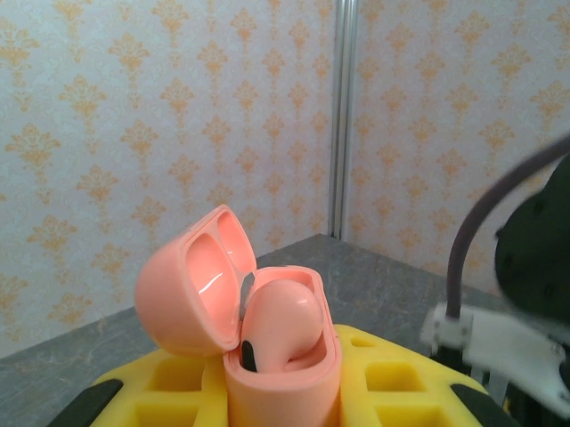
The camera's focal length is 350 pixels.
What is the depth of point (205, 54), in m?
0.592
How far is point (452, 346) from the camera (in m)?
0.201
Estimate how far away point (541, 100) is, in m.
0.577
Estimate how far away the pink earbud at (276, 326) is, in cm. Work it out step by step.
Real span ≈ 1.4 cm
Endpoints: (242, 326), (322, 326)
Span in pixels = 322 - 242 = 80 px
Depth = focal length · real span / span in pixels = 350 · 1.4 / 80 = 6.1 cm
